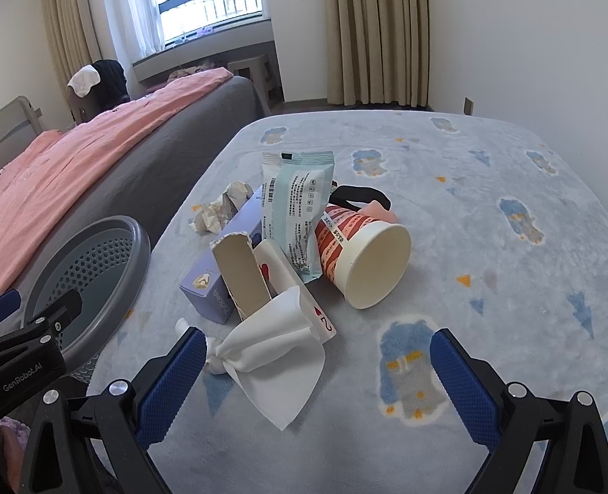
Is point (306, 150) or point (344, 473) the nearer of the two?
point (344, 473)

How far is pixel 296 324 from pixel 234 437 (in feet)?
0.327

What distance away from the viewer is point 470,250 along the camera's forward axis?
248 mm

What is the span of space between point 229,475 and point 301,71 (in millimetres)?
2149

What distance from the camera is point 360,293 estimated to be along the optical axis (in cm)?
20.9

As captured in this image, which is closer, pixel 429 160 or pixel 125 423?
pixel 125 423

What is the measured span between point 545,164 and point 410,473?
1.733ft

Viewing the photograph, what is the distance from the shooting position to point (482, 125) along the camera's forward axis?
0.469 metres

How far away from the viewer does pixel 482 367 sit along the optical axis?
7.2 centimetres

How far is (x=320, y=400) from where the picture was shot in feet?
0.577

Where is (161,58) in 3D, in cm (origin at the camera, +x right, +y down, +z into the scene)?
(-130.4, -168.1, 183.2)

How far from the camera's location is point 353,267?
187mm

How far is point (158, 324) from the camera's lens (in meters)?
0.239

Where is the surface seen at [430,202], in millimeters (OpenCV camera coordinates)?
(151, -54, 307)

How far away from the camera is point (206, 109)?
792 millimetres

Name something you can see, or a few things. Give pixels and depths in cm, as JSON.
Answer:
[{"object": "white tissue", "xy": [272, 357], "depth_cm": 17.5}, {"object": "pale green wrapper", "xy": [296, 207], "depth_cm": 20.5}, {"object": "crumpled paper ball", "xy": [221, 211], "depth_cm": 28.1}, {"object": "grey perforated bin", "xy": [87, 279], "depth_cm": 39.2}, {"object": "playing card", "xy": [323, 318], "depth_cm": 19.7}, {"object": "tipped paper cup", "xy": [364, 257], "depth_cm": 18.9}]

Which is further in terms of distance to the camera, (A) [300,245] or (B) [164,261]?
(B) [164,261]

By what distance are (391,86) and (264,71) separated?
99.0cm
